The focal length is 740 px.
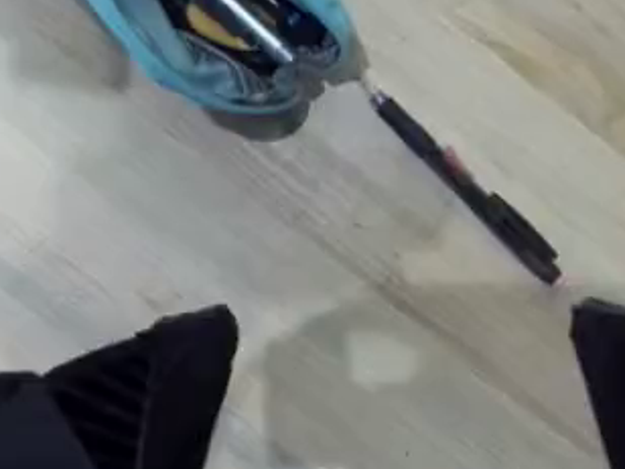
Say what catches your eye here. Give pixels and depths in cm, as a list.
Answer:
- black pen (461,189): 37.9 cm

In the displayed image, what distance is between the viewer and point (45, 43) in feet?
1.32

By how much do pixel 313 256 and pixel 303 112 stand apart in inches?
2.94

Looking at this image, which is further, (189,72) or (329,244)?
(329,244)

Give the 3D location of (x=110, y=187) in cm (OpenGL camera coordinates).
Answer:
(-10.2, 2.3, -39.5)

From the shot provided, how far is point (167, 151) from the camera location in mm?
394

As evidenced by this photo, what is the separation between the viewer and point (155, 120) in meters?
0.40

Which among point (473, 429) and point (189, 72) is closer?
point (189, 72)

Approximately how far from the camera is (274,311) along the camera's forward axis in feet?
1.26

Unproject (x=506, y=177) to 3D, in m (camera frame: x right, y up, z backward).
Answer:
(0.101, 0.030, -0.380)

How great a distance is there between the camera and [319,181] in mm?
387

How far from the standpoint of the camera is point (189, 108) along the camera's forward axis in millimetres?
394

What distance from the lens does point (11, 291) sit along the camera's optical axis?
0.40m

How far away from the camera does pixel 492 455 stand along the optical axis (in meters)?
0.37

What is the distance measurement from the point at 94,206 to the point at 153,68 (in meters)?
0.11

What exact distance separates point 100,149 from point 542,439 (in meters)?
0.27

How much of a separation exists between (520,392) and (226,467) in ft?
0.51
